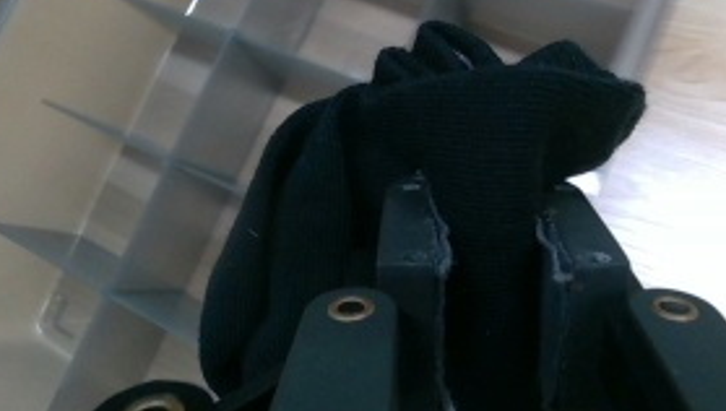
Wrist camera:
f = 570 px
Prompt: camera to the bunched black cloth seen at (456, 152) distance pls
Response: 88 mm.

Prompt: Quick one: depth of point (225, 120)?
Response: 257 mm.

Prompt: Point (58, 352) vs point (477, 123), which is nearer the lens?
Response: Point (477, 123).

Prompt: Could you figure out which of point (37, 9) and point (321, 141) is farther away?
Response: Point (37, 9).

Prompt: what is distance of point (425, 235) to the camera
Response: 83 mm.

